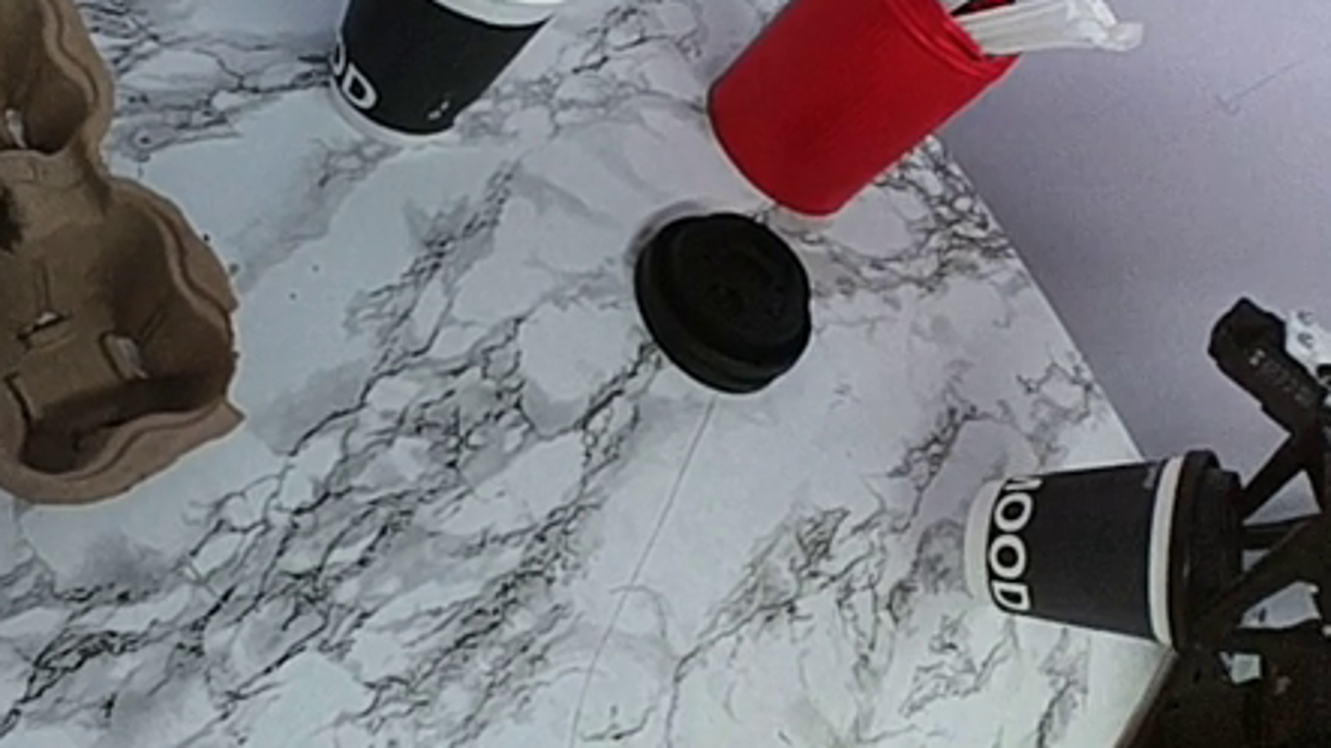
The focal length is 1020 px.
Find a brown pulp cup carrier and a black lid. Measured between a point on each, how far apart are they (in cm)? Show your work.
Brown pulp cup carrier: pixel (67, 301), depth ≈ 32.9 cm
Black lid: pixel (722, 286), depth ≈ 45.9 cm
Gap across the image ≈ 24.8 cm
Depth gap = 45.9 − 32.9 = 13.0 cm
Distance = √(gap across the image² + depth gap²) = √(24.8² + 13.0²) = 28.0 cm
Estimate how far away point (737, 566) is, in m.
0.422
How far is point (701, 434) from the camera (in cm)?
44.6
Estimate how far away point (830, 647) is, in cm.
42.5
